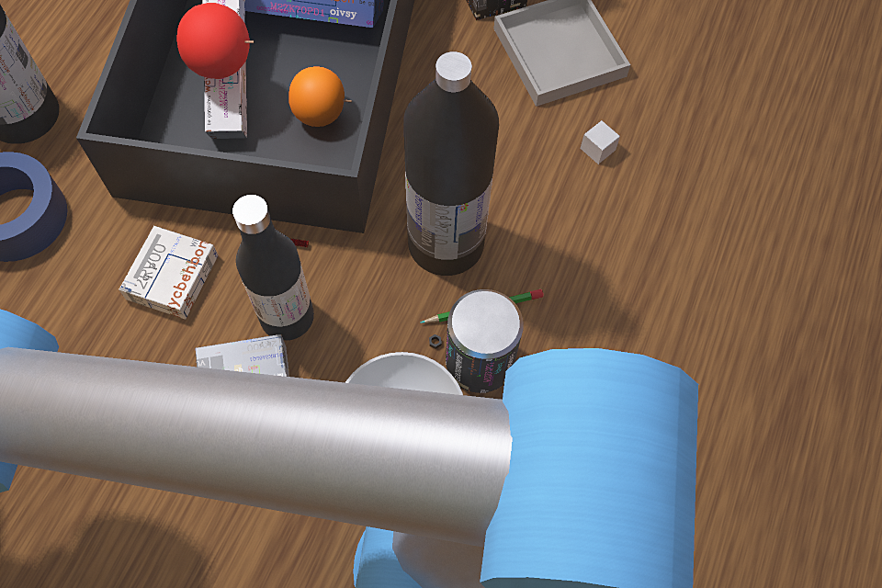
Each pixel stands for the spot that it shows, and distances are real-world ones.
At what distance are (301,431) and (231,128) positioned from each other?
62.1 cm

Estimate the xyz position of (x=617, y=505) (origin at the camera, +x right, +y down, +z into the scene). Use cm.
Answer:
(8.5, 10.2, 43.6)

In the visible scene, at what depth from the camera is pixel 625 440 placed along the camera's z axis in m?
0.450

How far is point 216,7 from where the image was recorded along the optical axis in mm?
993

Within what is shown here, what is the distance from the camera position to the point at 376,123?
101.5 cm

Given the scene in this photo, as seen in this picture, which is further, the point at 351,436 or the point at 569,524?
the point at 351,436

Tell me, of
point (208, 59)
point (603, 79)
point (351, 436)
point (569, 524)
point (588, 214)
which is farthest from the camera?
point (603, 79)

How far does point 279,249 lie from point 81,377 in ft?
0.897

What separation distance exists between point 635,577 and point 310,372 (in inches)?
23.54

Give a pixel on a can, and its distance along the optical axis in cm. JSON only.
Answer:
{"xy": [482, 339], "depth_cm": 87.3}

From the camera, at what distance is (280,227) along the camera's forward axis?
1.047 metres

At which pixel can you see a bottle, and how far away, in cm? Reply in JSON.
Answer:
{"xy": [271, 272], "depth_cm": 85.2}

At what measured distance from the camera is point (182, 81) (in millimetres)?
1129

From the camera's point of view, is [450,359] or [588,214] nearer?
[450,359]

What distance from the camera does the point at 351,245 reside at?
103.8cm

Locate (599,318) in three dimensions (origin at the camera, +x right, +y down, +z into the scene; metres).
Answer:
(0.176, 0.027, 1.005)

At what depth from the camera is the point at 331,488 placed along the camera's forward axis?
51.4cm

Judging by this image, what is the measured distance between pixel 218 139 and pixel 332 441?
2.206 ft

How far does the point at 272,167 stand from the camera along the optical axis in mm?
945
